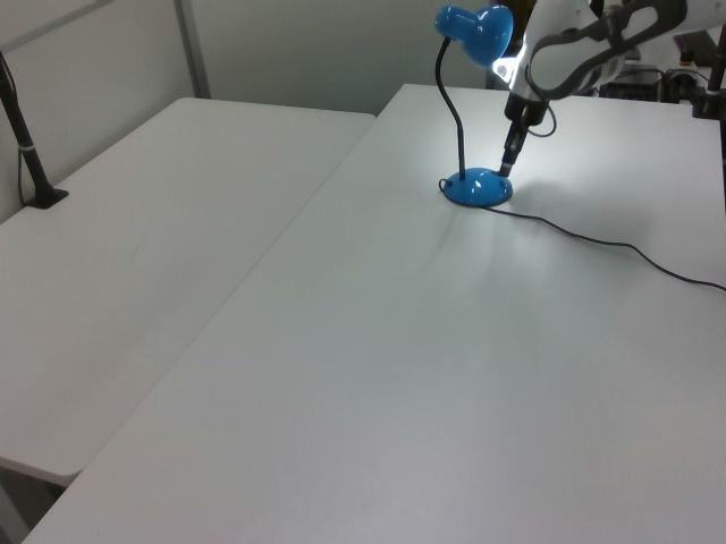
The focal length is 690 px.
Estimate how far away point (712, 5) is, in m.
0.939
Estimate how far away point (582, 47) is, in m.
1.041
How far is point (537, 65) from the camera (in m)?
1.091
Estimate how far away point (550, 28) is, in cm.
115.4
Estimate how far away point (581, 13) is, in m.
1.131
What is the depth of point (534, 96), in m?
1.230
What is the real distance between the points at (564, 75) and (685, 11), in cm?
18.6
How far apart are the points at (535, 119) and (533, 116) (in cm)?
1.0
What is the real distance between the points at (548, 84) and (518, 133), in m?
0.198
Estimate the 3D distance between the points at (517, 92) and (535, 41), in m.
0.096
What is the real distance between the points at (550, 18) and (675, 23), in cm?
23.6
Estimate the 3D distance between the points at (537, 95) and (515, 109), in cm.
4.9
